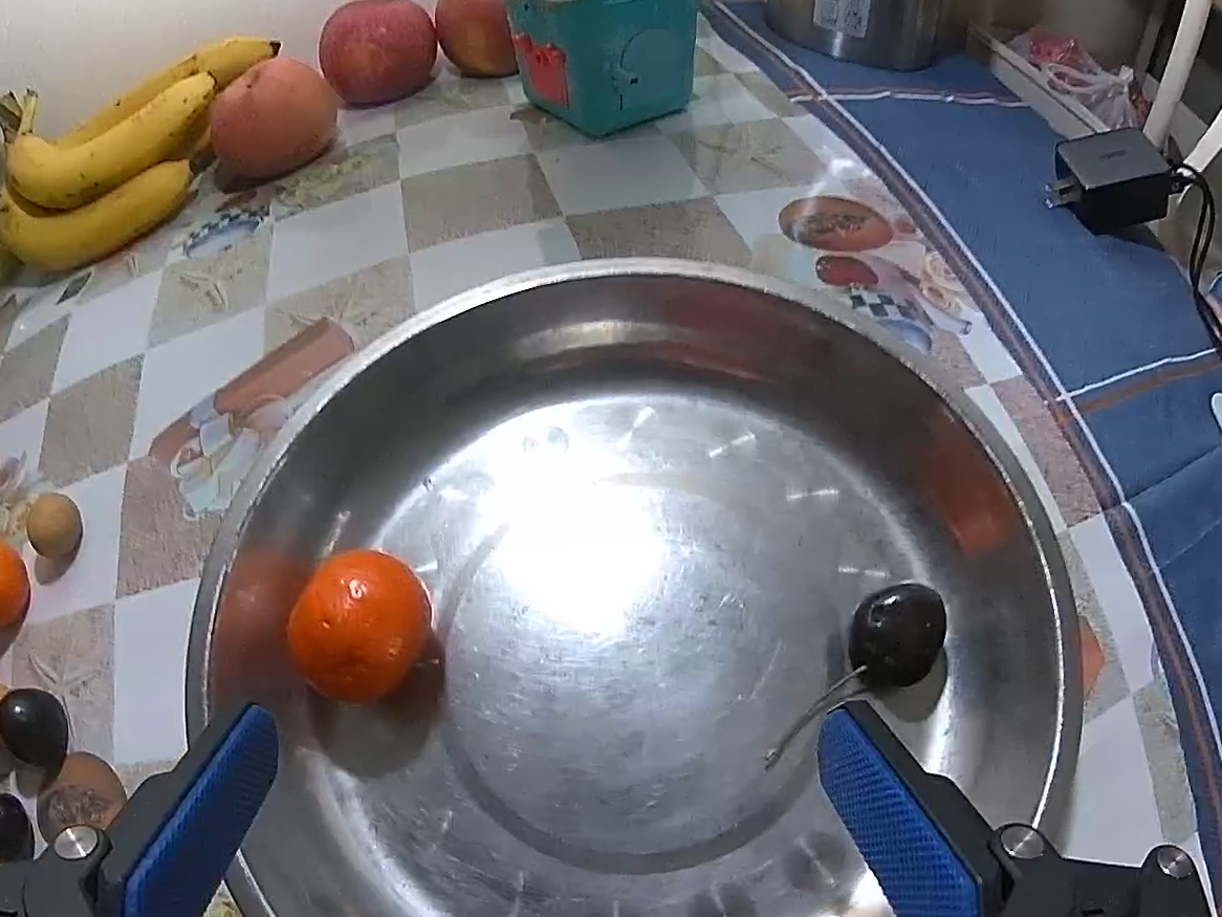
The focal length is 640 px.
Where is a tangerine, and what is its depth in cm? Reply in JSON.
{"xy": [358, 625], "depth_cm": 14.6}
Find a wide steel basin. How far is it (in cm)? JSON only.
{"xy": [756, 885], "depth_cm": 13.9}
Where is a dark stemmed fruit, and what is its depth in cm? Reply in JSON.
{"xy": [898, 637], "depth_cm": 14.5}
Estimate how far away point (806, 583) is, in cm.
17.2
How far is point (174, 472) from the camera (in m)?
0.219
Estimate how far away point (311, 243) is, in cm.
26.3
